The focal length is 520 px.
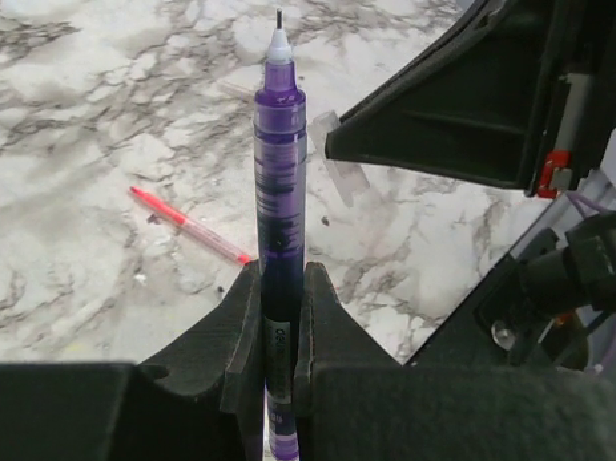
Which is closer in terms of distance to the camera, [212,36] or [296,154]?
[296,154]

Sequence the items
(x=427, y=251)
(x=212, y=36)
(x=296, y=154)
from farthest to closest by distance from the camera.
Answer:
(x=427, y=251) > (x=212, y=36) > (x=296, y=154)

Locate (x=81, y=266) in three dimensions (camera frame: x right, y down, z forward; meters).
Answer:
(-0.149, 0.023, 0.344)

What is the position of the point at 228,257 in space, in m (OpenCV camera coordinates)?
(-0.061, 0.020, 0.401)

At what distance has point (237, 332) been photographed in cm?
9.3

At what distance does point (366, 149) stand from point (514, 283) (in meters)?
0.39

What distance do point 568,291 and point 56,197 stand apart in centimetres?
46.6

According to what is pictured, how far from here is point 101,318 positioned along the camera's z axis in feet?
1.11

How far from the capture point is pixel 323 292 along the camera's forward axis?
11.6cm

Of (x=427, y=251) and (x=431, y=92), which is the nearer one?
(x=431, y=92)

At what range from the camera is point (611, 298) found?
473 mm

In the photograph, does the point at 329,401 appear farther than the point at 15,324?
No

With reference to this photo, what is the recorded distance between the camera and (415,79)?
20.1 cm

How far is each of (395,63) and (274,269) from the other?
1.822ft

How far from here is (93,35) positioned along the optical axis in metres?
0.41

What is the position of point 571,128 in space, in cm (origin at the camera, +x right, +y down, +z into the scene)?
(9.4, -3.7, 18.3)

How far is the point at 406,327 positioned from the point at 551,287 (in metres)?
0.17

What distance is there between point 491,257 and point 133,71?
404 millimetres

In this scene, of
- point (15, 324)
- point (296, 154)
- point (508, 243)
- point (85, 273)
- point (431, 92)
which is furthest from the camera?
point (508, 243)

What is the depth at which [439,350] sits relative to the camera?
477 mm

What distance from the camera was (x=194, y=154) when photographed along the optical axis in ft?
1.38

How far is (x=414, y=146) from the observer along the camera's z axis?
219mm

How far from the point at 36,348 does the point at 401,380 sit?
33.2 cm
